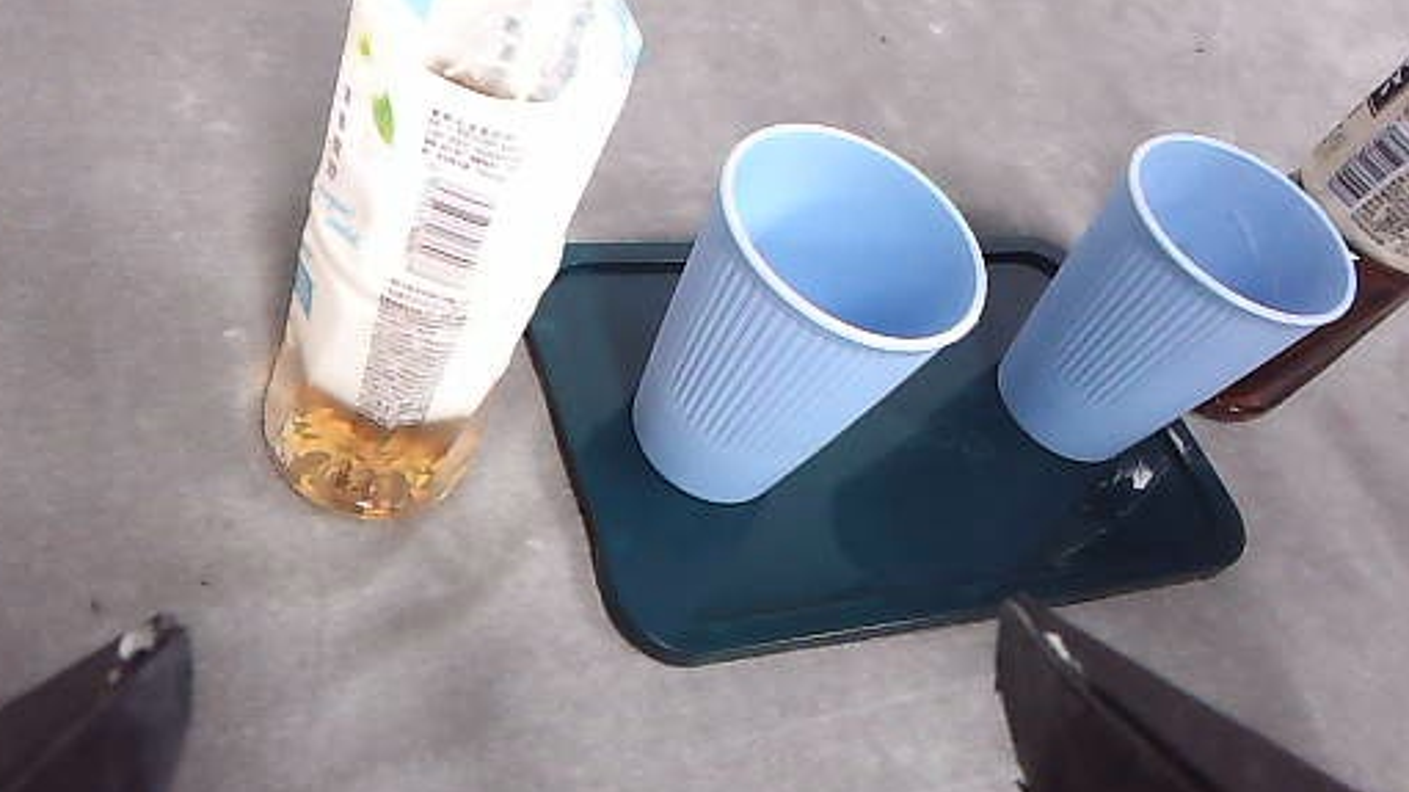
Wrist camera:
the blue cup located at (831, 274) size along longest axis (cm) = 11.8
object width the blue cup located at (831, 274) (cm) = 7.1
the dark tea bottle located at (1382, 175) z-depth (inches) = 17.2
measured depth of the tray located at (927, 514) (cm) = 44.1
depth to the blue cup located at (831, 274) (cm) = 40.6
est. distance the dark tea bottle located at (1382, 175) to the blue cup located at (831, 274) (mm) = 202
